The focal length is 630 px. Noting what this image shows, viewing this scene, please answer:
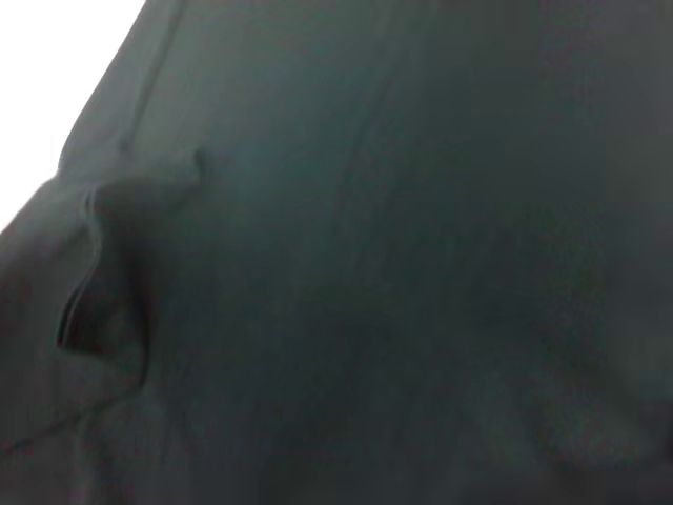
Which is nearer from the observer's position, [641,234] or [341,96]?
[641,234]

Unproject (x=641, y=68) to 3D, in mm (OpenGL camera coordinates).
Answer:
(140, 87, -301)

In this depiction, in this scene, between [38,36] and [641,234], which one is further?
[38,36]

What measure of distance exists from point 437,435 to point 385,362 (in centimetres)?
4.0

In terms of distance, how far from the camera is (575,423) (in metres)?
0.25

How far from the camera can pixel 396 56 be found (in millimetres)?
364

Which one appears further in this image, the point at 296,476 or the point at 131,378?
the point at 131,378

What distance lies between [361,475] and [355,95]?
0.678ft

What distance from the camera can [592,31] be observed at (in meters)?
0.32

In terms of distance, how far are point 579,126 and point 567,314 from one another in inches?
3.66

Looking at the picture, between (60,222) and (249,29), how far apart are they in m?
0.18

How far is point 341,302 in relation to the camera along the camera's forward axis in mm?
313

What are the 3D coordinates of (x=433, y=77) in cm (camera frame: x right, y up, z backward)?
(4.9, 9.6, -34.8)

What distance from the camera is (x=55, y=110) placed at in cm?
47.8

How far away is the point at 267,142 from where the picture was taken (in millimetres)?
376

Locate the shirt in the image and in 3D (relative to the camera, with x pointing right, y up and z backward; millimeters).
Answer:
[421,264], at (37, -5, -303)

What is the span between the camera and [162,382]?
337mm

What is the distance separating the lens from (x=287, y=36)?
40.8 cm
